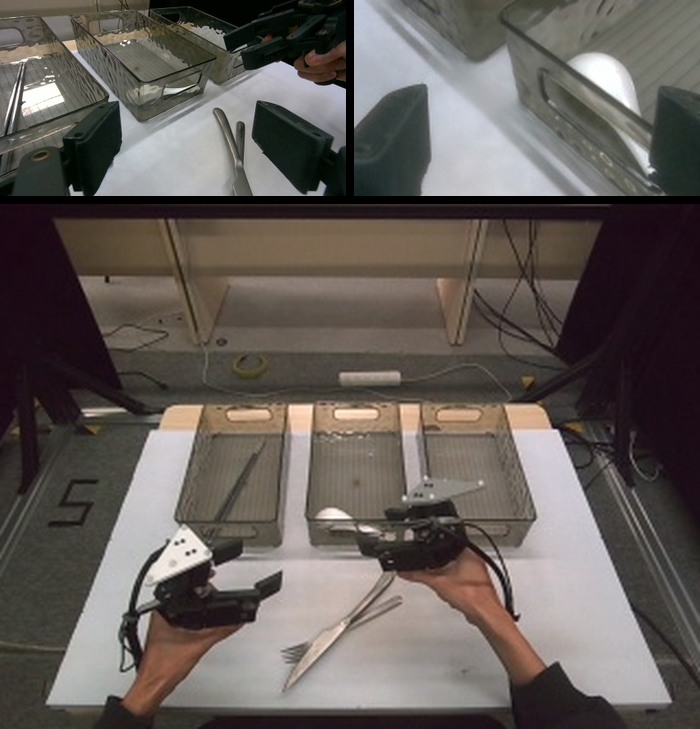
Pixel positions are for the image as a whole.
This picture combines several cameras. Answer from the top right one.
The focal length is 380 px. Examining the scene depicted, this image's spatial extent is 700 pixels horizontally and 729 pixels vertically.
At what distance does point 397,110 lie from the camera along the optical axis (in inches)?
3.18

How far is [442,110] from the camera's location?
264 mm

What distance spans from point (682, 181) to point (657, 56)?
0.198 m

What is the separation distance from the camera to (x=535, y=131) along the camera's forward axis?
0.245 m

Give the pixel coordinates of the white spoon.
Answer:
[611, 91]

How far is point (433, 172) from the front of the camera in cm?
23.5

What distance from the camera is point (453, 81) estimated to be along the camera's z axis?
0.917ft

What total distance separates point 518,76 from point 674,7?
0.149m

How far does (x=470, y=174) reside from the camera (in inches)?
9.12

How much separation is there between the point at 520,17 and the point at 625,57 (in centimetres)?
9.6

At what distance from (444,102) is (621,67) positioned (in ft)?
0.411

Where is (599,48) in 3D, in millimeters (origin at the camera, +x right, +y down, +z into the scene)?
(53, -37, 281)

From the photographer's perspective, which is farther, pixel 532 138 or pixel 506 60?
pixel 506 60

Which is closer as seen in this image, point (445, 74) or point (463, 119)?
point (463, 119)

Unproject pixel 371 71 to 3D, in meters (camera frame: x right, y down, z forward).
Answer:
(-0.125, -0.021, 0.294)

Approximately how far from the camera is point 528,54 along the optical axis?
198 millimetres

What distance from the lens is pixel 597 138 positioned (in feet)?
0.668

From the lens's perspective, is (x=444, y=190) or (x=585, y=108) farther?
(x=444, y=190)
